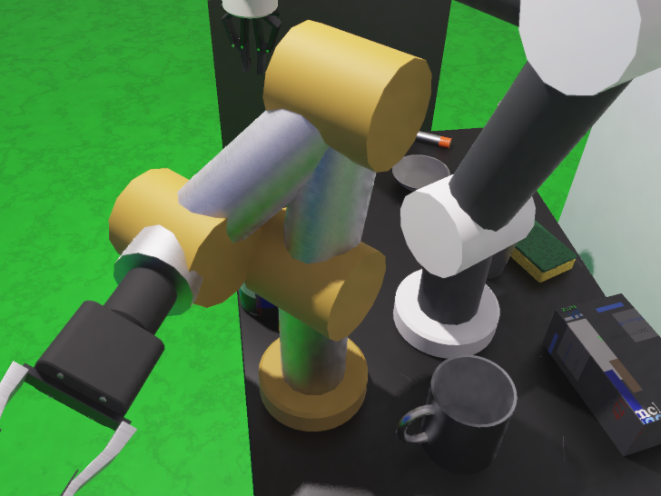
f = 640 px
The estimated depth of the box at column 625, row 373 from the camera is 71.5 centimeters.
In terms of distance to the camera, between the mug at column 469, row 401 and the point at column 29, row 349 the larger belongs to the point at column 29, row 349.
The camera sees the point at column 141, row 223 at a depth of 57.4 centimeters.
